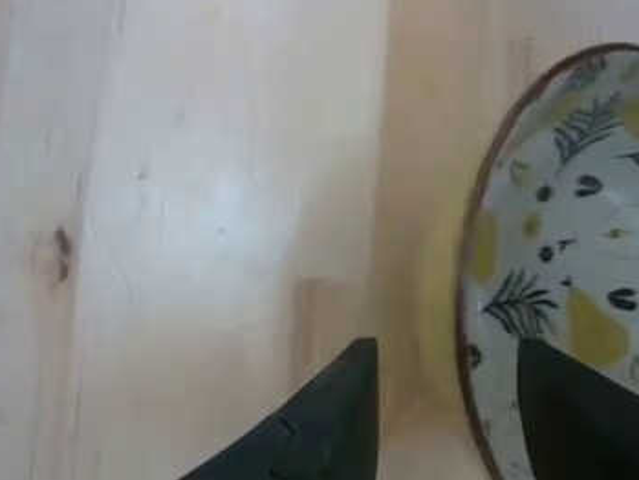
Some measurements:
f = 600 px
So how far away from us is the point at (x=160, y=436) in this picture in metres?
0.126
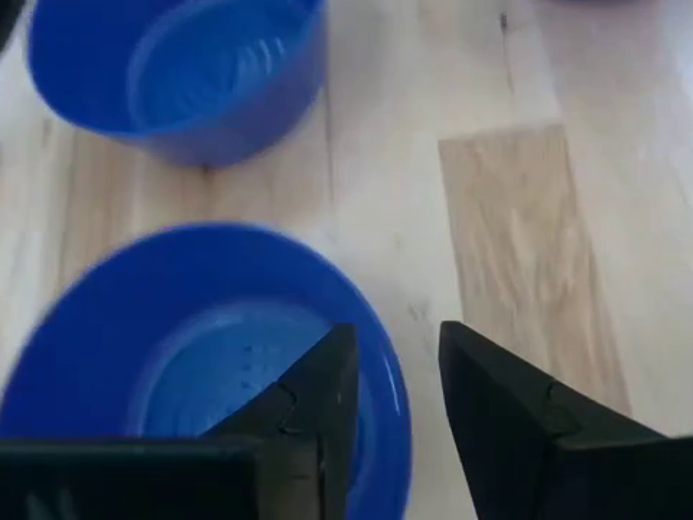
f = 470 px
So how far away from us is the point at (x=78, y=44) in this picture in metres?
0.204
